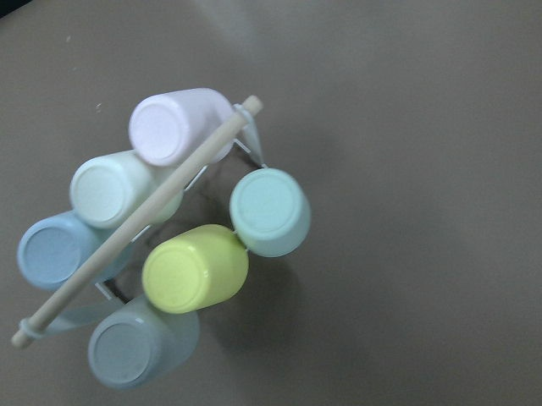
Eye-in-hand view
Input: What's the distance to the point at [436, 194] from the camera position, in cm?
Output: 46.2 cm.
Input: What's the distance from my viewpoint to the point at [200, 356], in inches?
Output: 17.5 in.
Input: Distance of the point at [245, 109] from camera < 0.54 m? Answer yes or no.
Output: Yes.
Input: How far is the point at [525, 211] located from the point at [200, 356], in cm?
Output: 40.9 cm.
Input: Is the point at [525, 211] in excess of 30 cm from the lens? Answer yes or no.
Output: Yes.
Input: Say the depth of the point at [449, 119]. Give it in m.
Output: 0.475 m.
